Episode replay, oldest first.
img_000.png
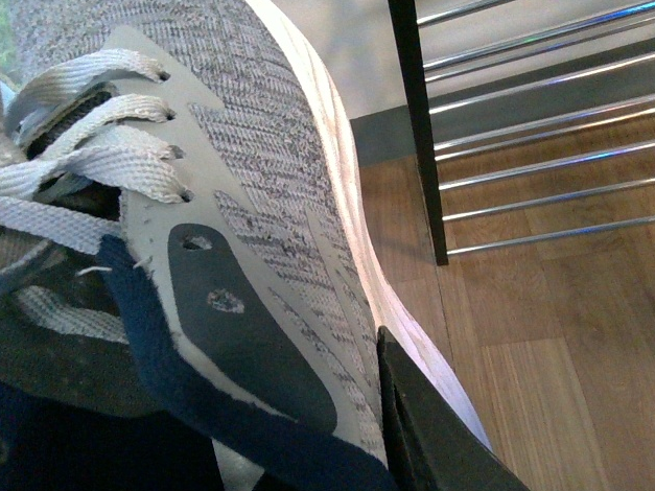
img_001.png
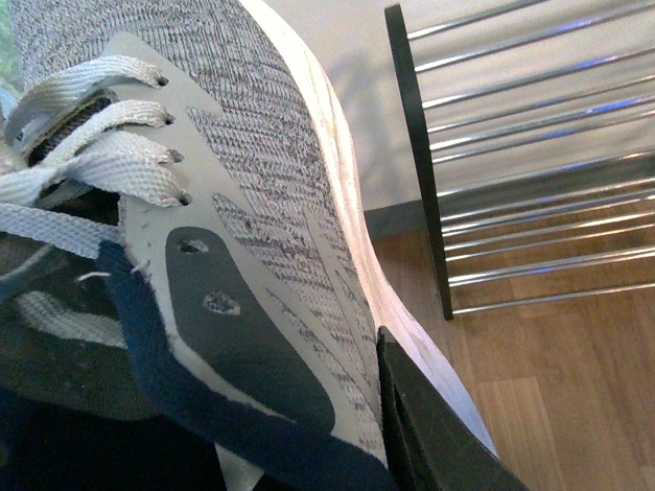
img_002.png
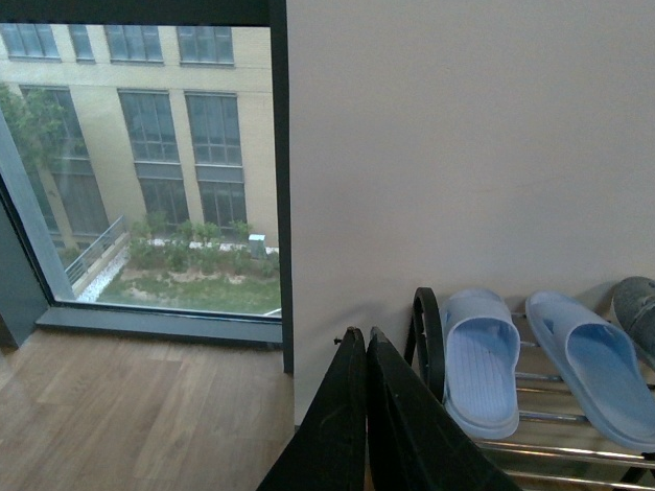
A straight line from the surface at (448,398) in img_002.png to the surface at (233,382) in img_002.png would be 77.4 centimeters long.
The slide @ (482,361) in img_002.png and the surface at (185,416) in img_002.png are 79.0 centimeters apart.
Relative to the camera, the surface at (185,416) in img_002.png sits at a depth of 101.8 centimeters.
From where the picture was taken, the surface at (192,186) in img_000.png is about 7.5 centimeters away.
